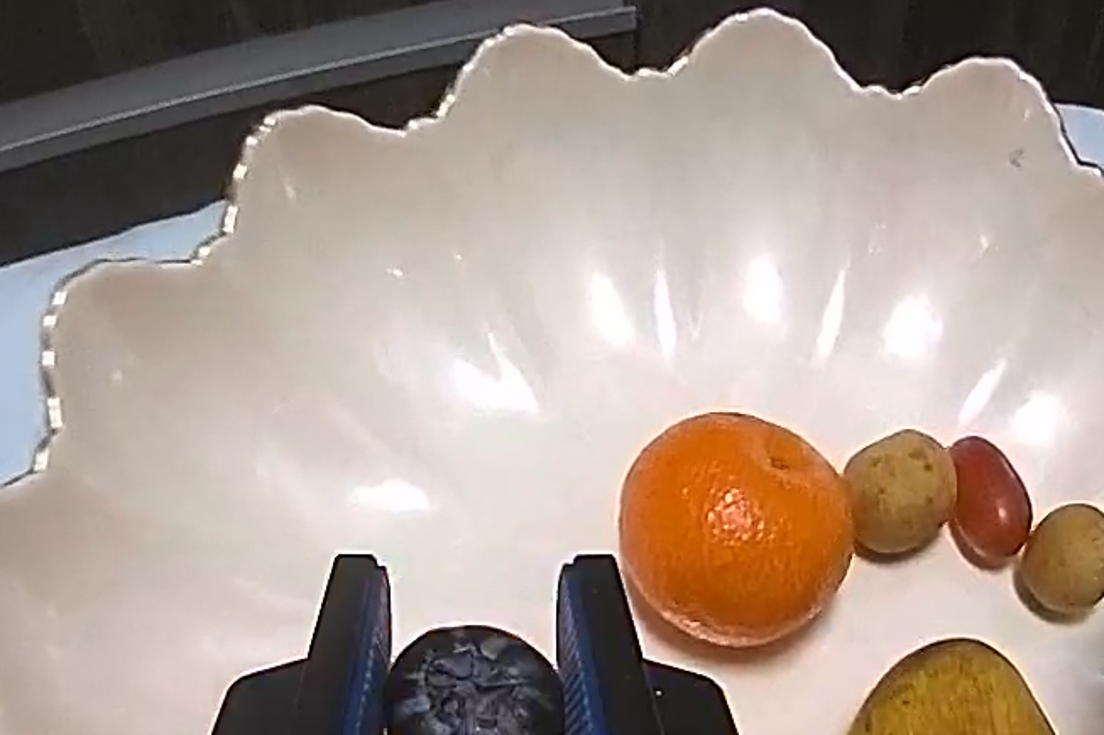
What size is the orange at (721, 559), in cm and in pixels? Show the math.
True span ≈ 4.5 cm
Edge pixels: (688, 641), (778, 424)
Apparent span = √((778 − 688)² + (641 − 424)²) = 235 px
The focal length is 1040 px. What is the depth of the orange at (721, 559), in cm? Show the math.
Distance from the camera = focal length × true span ÷ apparent span = 1040 × 4.5 ÷ 235 = 19.9 cm
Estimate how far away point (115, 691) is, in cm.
17.5
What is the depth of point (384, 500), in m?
0.233
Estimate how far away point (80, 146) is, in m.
0.490
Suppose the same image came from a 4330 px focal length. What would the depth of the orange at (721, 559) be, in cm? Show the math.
Distance from the camera = focal length × true span ÷ apparent span = 4330 × 4.5 ÷ 235 = 82.9 cm
